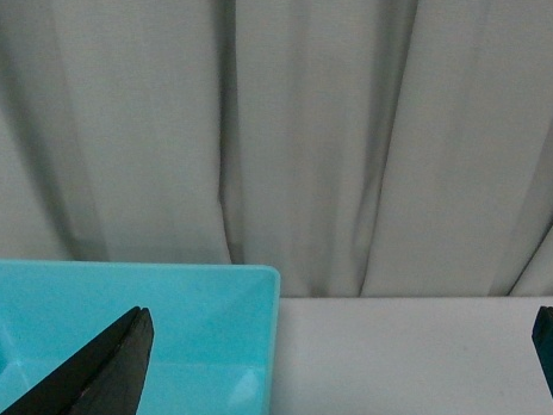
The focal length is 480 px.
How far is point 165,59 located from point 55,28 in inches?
3.11

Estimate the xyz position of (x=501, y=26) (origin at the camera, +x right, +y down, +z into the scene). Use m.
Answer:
(0.151, -0.121, 0.313)

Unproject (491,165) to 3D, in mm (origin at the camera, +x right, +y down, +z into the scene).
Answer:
(173, -34, 376)

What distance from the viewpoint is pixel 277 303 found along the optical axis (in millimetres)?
318

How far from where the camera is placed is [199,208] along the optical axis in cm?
40.7

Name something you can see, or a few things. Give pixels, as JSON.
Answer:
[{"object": "teal box", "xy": [150, 298]}]

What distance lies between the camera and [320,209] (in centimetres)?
41.7

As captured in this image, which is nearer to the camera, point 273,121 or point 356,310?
point 273,121

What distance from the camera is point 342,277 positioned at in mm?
467

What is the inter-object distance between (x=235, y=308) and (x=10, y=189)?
20.7 centimetres

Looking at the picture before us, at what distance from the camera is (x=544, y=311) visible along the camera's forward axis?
3.87 inches

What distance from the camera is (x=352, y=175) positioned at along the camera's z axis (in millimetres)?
395

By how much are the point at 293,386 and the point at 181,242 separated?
0.158 meters

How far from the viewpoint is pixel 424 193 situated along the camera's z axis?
0.395m

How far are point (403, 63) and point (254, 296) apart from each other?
0.207 meters

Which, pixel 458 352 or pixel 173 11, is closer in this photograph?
pixel 173 11

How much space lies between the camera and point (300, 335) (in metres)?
0.437

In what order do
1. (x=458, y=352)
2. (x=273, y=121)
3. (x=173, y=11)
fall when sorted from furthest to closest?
(x=458, y=352), (x=273, y=121), (x=173, y=11)
